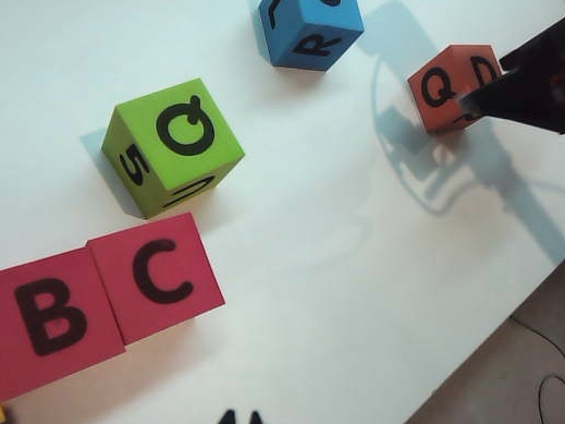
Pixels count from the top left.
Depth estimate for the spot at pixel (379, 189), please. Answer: Roughly 38.3 cm
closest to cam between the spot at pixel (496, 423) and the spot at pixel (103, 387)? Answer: The spot at pixel (103, 387)
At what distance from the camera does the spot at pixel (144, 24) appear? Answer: Roughly 33.1 cm
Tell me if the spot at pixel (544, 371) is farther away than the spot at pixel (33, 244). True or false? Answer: True
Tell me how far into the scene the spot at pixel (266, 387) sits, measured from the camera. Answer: Roughly 29.1 cm
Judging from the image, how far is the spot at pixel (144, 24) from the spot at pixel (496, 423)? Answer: Roughly 143.3 cm
